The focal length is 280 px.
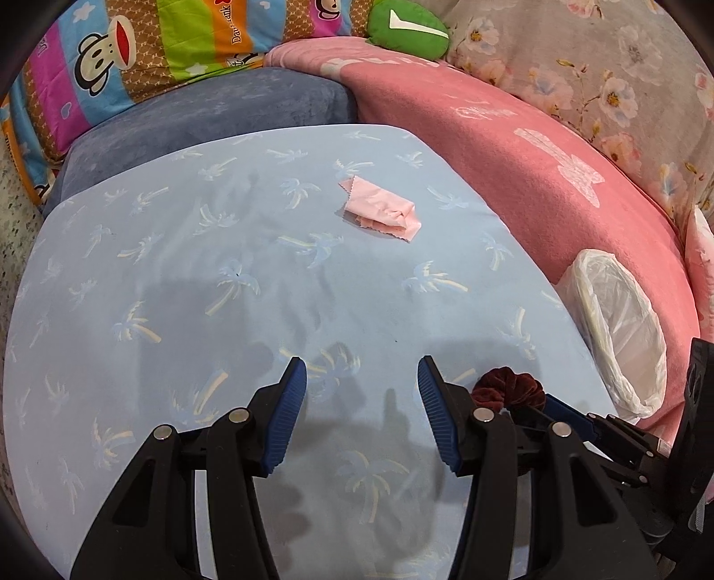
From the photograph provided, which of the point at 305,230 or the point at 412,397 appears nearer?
the point at 412,397

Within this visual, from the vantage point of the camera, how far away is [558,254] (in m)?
0.38

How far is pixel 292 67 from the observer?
0.59m

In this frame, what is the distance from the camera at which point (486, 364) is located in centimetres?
19.0

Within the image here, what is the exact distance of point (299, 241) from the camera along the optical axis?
226 millimetres

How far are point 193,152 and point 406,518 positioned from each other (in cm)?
45.2

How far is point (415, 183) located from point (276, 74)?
2.061ft

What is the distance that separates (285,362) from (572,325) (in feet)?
0.91

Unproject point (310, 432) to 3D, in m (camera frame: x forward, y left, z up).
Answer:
(0.148, 0.032, -0.085)

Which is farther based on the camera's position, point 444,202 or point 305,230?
point 444,202

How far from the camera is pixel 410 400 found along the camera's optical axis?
169mm

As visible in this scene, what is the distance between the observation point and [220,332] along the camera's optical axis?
172 mm

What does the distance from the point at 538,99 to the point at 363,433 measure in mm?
1158

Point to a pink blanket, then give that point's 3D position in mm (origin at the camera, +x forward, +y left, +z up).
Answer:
[557, 169], at (345, -329, 208)

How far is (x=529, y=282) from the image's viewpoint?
0.25 m

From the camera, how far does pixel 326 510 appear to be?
0.402ft

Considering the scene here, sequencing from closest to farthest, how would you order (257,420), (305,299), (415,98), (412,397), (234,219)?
(257,420) < (412,397) < (305,299) < (234,219) < (415,98)

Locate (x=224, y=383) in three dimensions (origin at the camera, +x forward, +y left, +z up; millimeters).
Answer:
(154, 90, -59)
